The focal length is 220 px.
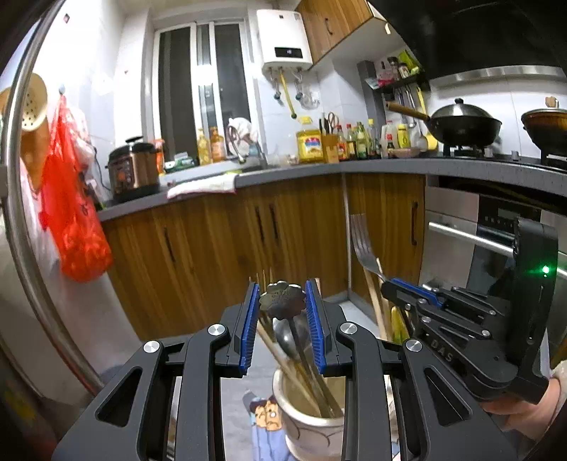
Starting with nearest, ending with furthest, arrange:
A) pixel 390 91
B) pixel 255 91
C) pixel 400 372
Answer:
1. pixel 400 372
2. pixel 390 91
3. pixel 255 91

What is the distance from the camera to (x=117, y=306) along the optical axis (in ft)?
2.558

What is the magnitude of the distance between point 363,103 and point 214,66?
116.1 cm

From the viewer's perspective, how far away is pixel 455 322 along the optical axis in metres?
0.107

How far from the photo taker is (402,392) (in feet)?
0.175

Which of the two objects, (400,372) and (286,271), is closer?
(400,372)

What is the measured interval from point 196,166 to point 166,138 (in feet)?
1.182

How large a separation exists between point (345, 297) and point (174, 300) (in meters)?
0.928

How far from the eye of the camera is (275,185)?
920mm

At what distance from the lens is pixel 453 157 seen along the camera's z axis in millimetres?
472

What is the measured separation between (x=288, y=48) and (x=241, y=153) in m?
0.858

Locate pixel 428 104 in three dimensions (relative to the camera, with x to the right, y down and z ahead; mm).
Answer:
(806, -726, 863)

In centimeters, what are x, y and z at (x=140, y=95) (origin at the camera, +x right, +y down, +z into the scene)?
(-90.1, -87.2, 93.6)

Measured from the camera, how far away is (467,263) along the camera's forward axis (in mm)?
451

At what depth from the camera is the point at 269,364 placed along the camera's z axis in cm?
86.8

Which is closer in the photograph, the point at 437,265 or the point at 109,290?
the point at 437,265

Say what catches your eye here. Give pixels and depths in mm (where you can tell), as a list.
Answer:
- painted cup (304, 426)
- thin dark spoon (283, 301): 125 mm

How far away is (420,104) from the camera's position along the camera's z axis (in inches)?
34.69
